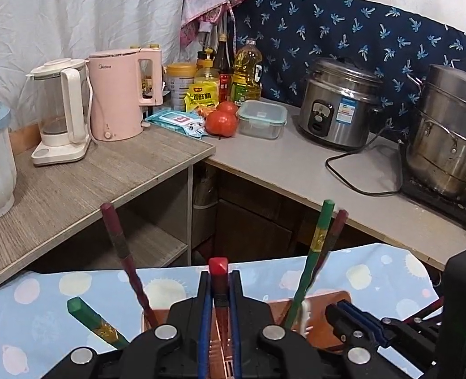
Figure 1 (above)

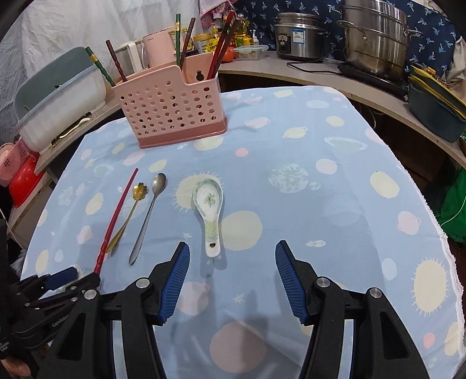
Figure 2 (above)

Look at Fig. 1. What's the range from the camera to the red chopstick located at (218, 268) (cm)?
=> Roughly 11.8 cm from the viewpoint.
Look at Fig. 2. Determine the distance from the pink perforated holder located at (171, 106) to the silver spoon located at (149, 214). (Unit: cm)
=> Close to 18.2 cm.
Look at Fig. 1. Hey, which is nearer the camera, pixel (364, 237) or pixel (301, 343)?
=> Pixel (301, 343) sits closer.
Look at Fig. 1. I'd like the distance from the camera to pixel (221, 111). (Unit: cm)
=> Roughly 82.0 cm.
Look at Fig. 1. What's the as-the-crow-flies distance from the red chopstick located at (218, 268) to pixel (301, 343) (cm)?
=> Roughly 5.7 cm.
